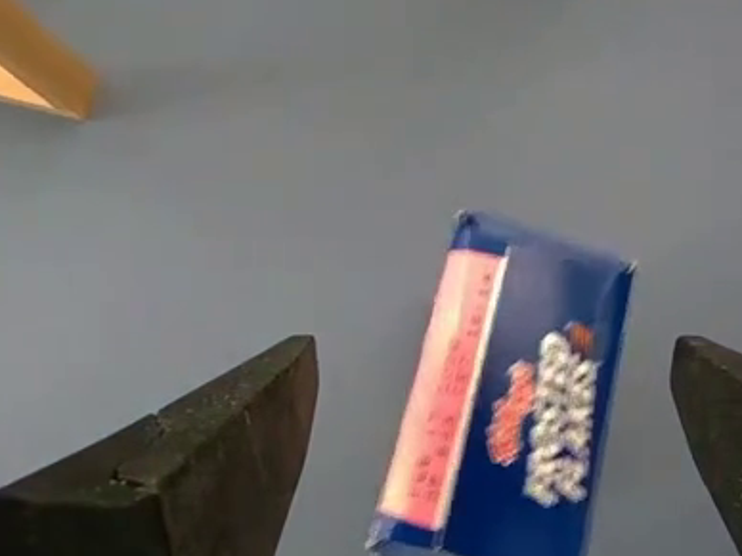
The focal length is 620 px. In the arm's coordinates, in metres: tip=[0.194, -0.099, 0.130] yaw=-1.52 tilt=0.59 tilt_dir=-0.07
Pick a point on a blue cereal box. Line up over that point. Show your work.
Blue cereal box: pixel (507, 390)
Where the gripper would land: (484, 368)
Error right in the image ≈ 0.005 m
Error up in the image ≈ -0.005 m
Image right, in the arm's axes = (cos(yaw), sin(yaw)) = (cos(-1.52), sin(-1.52)) = (0.051, -0.999)
Image up, in the arm's axes = (-sin(yaw), cos(yaw)) = (0.999, 0.051)
Move = error right × image right + error up × image up = 0.005 × (0.051, -0.999) + (-0.005) × (0.999, 0.051) = (-0.005, -0.005) m
New position = tip + move = (0.194, -0.099) + (-0.005, -0.005) = (0.189, -0.104) m
Distance to move = √((-0.005)² + (-0.005)²) = 0.007 m
Lined up already (within 0.02 m)? 0.007 < 0.02, so yes
